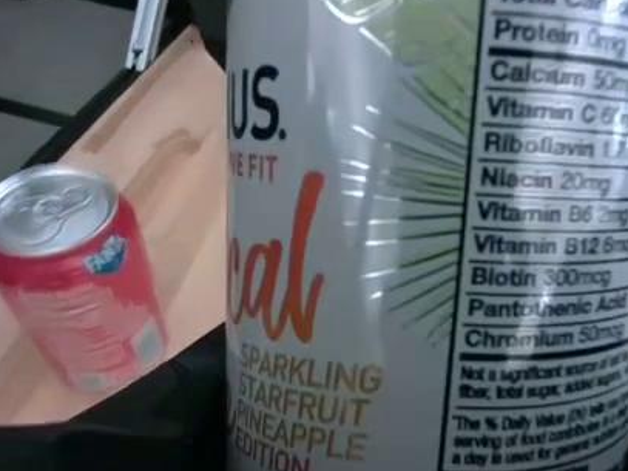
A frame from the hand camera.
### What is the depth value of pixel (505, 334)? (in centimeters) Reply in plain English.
The camera is separated from pixel (505, 334) by 5.4 cm.

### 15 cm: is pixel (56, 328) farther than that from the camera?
yes

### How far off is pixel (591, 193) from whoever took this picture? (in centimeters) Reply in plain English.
In camera coordinates, pixel (591, 193) has a depth of 5.3 cm.

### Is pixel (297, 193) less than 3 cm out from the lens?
no

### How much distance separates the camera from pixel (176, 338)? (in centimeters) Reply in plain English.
Relative to the camera, pixel (176, 338) sits at a depth of 32.3 cm.

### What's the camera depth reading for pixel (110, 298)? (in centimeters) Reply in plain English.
The picture puts pixel (110, 298) at a depth of 23.8 cm.

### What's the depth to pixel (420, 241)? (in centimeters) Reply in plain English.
From the viewpoint of this photo, pixel (420, 241) is 5.4 cm away.

